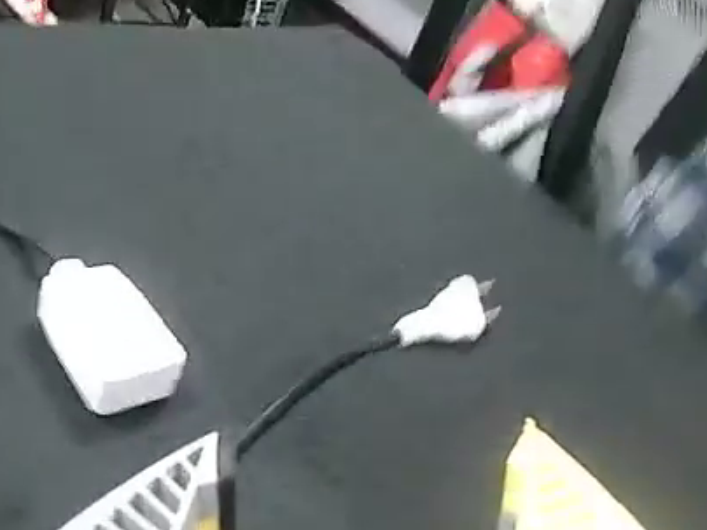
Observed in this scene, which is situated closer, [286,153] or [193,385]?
[193,385]

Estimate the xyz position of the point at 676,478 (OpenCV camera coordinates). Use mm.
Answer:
(129, 86, 332)

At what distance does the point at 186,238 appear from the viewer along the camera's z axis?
308 mm

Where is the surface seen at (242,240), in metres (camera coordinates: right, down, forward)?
(-0.045, -0.010, 0.323)

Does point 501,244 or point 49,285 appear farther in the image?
point 501,244

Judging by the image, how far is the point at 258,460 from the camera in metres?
0.243

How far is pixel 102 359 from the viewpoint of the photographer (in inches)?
8.91

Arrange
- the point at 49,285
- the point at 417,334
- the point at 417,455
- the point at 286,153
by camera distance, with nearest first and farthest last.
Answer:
the point at 49,285 → the point at 417,455 → the point at 417,334 → the point at 286,153

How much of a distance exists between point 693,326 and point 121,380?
0.321 metres

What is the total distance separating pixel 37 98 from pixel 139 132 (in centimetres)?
4.5

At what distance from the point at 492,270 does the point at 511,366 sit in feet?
0.214

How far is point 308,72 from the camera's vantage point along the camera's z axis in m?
0.470

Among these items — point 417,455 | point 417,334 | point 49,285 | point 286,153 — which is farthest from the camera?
point 286,153

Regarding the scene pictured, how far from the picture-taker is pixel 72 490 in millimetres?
207

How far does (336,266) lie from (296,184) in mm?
55

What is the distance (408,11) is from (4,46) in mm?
1710

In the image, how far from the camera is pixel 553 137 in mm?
639

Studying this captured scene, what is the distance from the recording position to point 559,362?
1.173 ft

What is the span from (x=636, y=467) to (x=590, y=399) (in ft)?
0.110

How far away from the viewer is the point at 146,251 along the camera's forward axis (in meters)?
0.293

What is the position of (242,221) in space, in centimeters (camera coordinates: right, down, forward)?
(-4.7, -1.9, 33.4)

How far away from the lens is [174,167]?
1.120 ft

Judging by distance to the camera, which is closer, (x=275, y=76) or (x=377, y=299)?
(x=377, y=299)
